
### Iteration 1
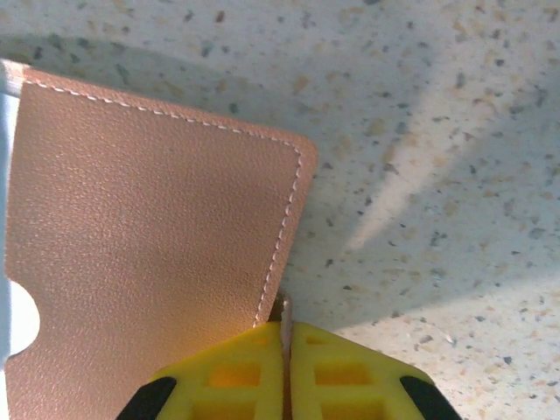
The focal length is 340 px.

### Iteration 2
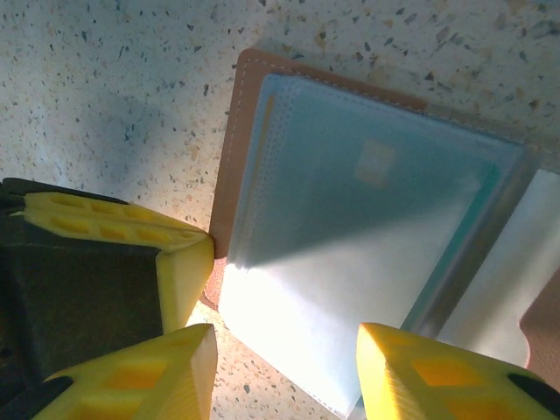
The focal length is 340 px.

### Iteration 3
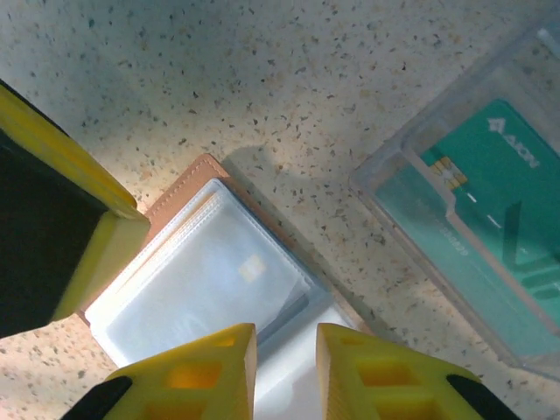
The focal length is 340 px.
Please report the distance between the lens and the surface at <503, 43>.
Somewhere near 0.134 metres.
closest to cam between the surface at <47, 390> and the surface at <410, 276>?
The surface at <410, 276>, by the look of it.
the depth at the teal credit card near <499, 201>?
I'd estimate 0.109 metres.
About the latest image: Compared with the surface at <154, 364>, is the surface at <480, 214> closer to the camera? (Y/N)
N
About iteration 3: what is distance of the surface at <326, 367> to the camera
Somewhere near 0.074 metres.
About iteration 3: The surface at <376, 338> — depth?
It's about 0.079 metres away.
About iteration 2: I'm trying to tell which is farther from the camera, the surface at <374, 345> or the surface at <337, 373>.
The surface at <337, 373>, it's more distant.
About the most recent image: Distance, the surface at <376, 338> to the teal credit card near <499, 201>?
Looks like 0.066 metres.
